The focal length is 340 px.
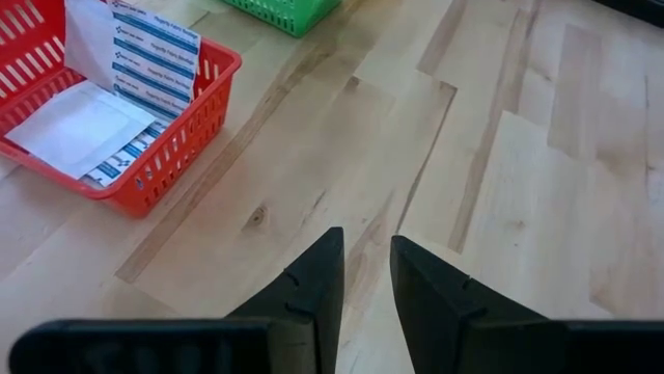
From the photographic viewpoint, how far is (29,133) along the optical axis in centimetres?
20.0

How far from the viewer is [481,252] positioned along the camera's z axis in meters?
0.222

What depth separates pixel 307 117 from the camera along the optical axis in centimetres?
25.7

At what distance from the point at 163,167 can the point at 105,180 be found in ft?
0.117

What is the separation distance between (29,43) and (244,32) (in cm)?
14.8

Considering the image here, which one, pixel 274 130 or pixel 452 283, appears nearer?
pixel 452 283

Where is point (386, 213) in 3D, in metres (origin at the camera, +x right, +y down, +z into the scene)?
(0.034, 0.016, 0.226)

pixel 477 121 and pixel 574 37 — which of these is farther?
pixel 574 37

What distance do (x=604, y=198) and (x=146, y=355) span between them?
0.327 metres

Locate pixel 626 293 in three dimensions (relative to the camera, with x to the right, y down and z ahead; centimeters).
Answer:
(19.6, 7.0, 22.4)

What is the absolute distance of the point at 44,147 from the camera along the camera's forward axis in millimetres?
195

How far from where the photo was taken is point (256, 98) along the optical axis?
25.9 centimetres

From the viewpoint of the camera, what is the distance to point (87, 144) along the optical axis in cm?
19.9

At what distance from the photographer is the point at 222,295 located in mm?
183

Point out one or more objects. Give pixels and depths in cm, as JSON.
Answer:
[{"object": "red bin", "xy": [170, 156], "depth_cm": 18.5}]

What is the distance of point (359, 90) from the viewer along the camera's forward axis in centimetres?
28.1

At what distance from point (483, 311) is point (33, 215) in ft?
0.773

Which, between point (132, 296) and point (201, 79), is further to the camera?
point (201, 79)
